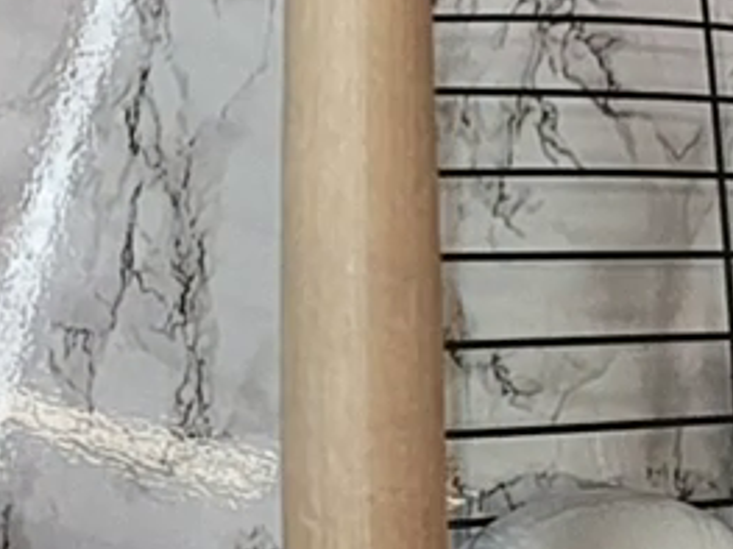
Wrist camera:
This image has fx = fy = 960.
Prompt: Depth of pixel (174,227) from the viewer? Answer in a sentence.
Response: Its depth is about 303 mm.

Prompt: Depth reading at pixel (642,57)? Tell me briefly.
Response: 326 mm from the camera.

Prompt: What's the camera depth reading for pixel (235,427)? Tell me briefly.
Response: Maybe 294 mm.

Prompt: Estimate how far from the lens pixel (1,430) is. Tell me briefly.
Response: Roughly 288 mm from the viewpoint.

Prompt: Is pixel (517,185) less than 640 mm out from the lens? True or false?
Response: True

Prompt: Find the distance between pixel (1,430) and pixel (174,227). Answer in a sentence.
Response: They're about 86 mm apart.

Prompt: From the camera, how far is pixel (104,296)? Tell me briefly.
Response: About 298 mm.

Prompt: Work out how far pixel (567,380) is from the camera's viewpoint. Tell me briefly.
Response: Roughly 303 mm.

